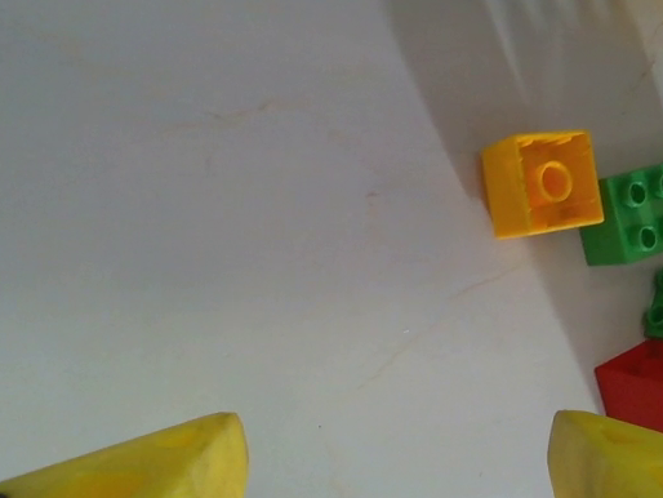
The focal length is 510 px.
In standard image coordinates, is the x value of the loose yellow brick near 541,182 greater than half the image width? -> Yes.
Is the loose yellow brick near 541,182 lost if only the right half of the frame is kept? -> No.
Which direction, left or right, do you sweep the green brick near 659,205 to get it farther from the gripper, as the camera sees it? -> Right.
